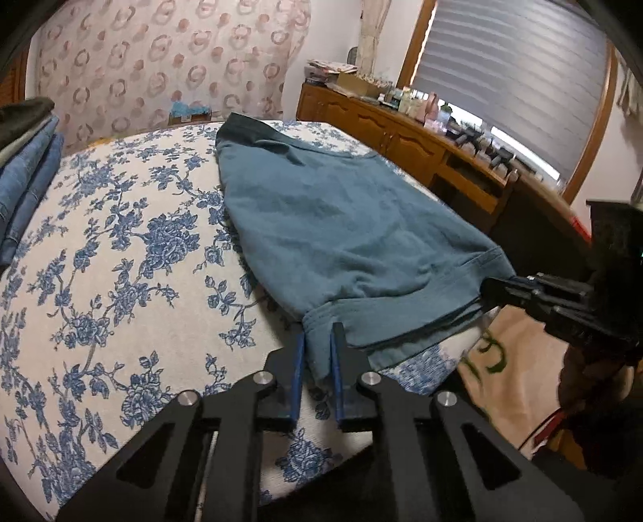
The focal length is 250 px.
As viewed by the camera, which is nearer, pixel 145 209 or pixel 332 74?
pixel 145 209

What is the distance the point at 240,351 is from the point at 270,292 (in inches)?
1.49

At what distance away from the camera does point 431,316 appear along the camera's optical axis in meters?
0.15

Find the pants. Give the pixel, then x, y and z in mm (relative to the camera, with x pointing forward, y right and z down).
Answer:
[346, 241], at (185, 20, -19)

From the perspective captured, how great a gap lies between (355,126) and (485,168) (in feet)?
3.08

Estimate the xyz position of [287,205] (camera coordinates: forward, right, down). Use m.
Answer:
(0.194, -0.026, -0.049)

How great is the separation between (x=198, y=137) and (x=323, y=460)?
1.308ft

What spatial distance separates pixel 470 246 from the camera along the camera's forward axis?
7.55 inches

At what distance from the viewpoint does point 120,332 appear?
10.5 cm

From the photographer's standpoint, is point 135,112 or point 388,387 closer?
point 388,387

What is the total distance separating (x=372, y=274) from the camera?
170 mm

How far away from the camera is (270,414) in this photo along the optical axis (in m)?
0.06

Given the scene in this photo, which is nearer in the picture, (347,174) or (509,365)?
(347,174)

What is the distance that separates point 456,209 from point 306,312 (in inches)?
58.82

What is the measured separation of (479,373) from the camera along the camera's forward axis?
1.348 feet

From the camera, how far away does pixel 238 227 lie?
0.17 m

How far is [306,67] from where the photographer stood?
1.69 meters

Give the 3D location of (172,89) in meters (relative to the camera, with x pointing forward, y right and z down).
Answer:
(1.265, -1.128, -1.354)
